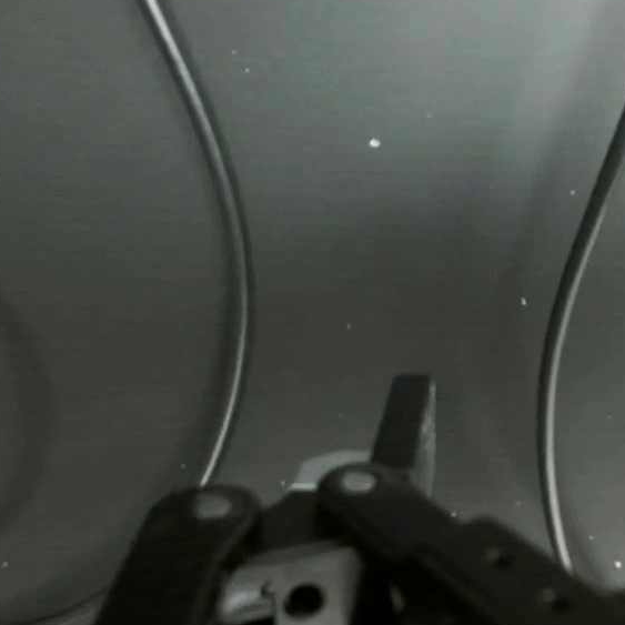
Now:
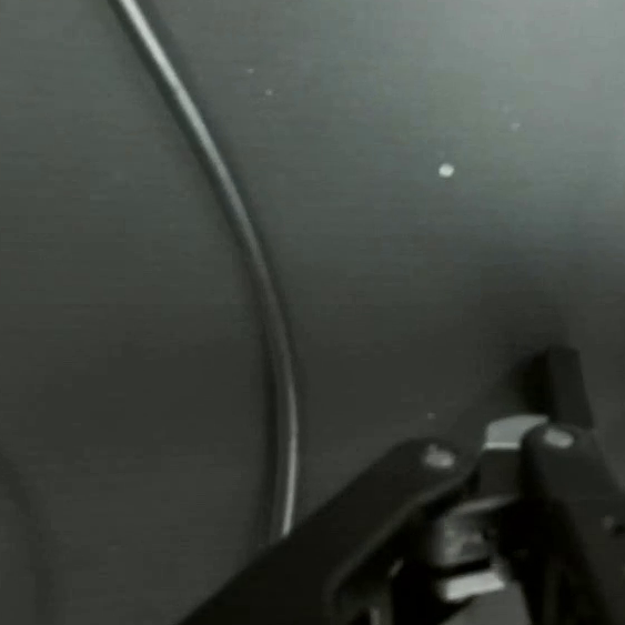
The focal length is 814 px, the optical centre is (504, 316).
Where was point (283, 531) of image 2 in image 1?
[228, 400]
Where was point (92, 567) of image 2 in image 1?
[79, 413]
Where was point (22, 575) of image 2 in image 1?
[24, 413]
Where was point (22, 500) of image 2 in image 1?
[30, 355]
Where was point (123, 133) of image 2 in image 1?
[134, 88]
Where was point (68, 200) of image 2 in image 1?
[87, 133]
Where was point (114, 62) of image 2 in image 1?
[132, 34]
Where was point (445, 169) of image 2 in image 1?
[374, 142]
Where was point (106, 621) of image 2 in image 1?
[85, 455]
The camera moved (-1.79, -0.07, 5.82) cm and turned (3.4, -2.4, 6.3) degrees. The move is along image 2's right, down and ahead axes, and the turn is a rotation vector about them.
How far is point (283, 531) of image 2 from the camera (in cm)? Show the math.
Same point in image 1: (228, 400)
Lens distortion: small
With the camera's turn undone = (228, 400) rotated by (-3.4, 2.4, -6.3) degrees = (277, 476)
Parallax in y = 476 - 531 = -55 px
Pixels from centre = 476 - 316 = 160 px
Depth = (focal length * move down - pixels from centre * move ahead) / parallax = (814 * (-0.07) - 160 * 5.82) / (-55) = (-56.98 - 931.2) / (-55) = -988.18 / (-55) = 18.0 cm
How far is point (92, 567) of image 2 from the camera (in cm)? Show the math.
Same point in image 1: (79, 413)
Lens distortion: small
With the camera's turn undone = (79, 413) rotated by (-3.4, 2.4, -6.3) degrees = (133, 504)
Parallax in y = 504 - 567 = -63 px
Pixels from centre = 504 - 316 = 188 px
Depth = (focal length * move down - pixels from centre * move ahead) / parallax = (814 * (-0.07) - 188 * 5.82) / (-63) = (-56.98 - 1094.16) / (-63) = -1151.14 / (-63) = 18.3 cm
